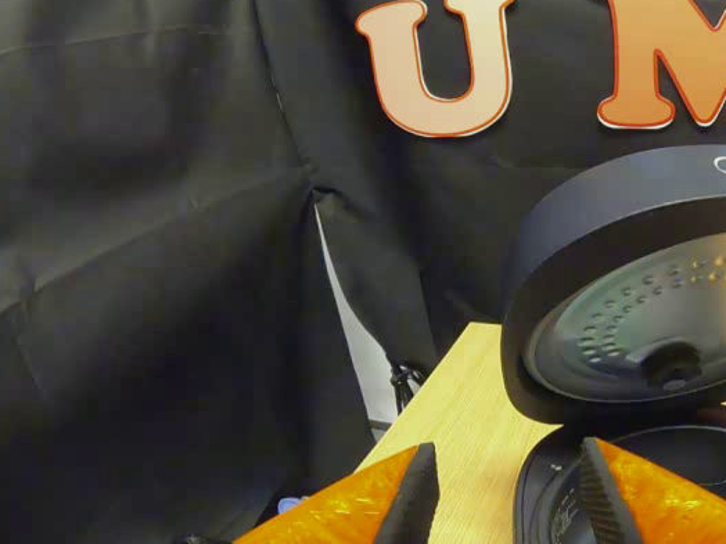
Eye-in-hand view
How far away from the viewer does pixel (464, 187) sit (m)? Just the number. 0.830
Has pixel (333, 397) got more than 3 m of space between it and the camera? No.
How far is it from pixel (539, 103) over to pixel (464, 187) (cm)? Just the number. 24.8
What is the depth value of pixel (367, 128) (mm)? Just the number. 956
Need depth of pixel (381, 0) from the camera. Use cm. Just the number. 73.9
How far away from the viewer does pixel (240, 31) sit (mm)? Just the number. 862
